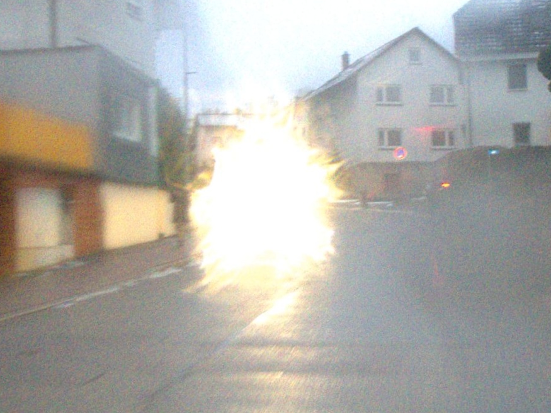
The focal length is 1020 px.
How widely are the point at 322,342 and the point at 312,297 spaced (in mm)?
3370

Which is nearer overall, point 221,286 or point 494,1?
point 221,286

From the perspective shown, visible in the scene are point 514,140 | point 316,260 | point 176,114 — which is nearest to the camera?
point 316,260

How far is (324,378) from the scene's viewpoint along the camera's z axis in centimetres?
785

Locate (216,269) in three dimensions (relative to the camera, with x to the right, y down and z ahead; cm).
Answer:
(-108, 109, 1876)

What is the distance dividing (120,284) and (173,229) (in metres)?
13.5

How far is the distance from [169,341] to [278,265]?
8.82 m

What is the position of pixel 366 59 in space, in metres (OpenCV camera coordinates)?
(6.29, -9.75, 70.16)

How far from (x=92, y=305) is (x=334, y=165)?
5742cm

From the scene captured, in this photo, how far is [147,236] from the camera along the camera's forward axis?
2623 cm

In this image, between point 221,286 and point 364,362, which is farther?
point 221,286

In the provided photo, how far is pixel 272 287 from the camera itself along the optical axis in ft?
49.4

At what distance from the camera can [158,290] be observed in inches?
585

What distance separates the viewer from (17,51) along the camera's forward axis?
23695mm

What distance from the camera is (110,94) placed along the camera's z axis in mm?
23812

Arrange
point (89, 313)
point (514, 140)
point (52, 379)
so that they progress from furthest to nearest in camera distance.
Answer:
point (514, 140) → point (89, 313) → point (52, 379)

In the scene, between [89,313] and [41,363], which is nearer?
[41,363]

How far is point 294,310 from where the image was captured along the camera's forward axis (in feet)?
39.1

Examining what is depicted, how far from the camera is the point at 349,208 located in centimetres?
5425

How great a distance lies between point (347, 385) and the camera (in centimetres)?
759

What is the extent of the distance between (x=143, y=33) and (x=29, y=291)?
23217 millimetres

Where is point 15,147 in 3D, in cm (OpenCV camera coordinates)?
(-479, -105, 1898)

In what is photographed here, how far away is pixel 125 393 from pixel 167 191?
69.9 ft
